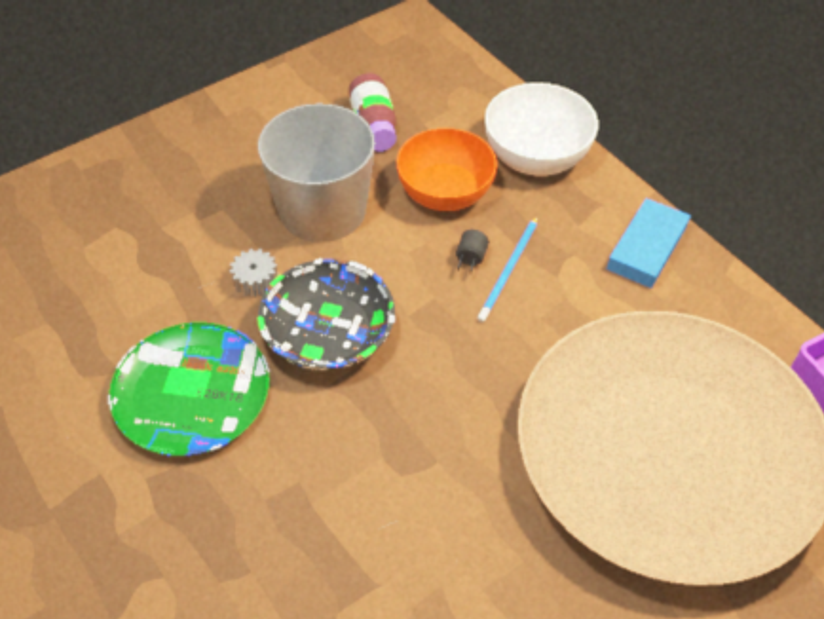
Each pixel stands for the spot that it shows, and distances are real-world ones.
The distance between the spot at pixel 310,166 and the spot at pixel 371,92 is 4 inches.
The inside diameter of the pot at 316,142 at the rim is 4 inches.
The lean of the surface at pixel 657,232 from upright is 90 deg.
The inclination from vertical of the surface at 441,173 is 89 deg.
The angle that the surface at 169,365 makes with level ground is 0 deg.
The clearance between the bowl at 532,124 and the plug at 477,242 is 4 inches.
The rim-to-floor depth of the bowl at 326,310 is 1 inch.
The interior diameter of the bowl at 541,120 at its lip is 4 inches.
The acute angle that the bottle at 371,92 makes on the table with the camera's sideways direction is 77 deg.
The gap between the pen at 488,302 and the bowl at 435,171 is 2 inches.
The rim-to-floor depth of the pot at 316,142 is 4 inches.
